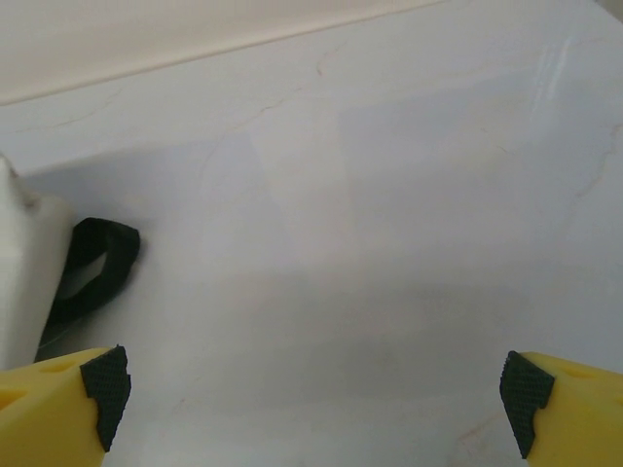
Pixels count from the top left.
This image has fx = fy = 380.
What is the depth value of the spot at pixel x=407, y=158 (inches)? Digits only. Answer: 10.1
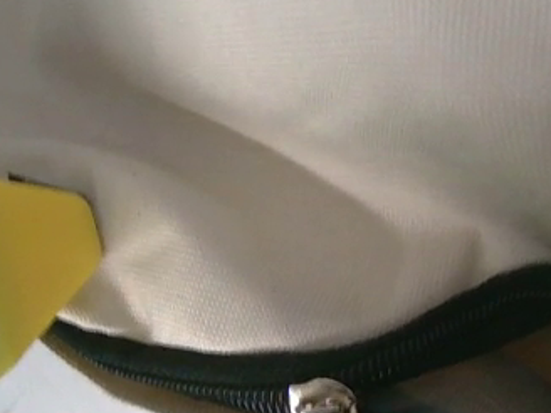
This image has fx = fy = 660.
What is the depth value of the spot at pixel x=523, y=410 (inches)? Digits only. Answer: 4.8
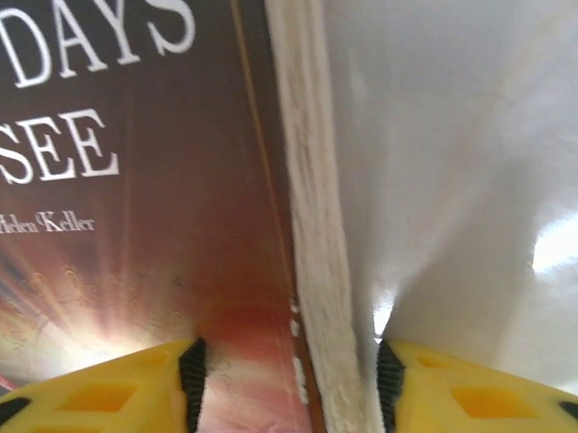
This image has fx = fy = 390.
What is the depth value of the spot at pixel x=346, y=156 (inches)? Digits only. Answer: 2.8
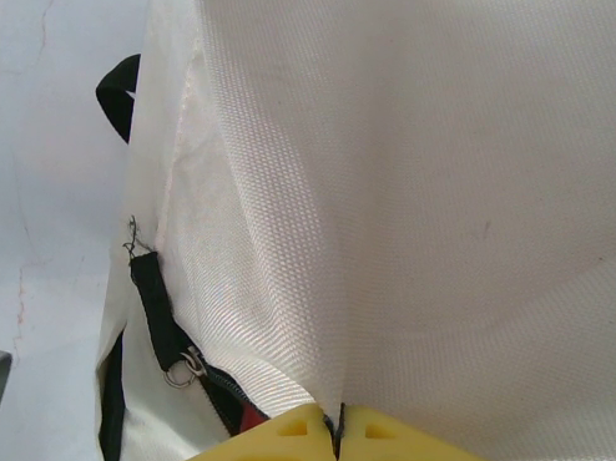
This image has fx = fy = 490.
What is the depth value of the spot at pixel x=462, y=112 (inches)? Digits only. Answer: 6.9
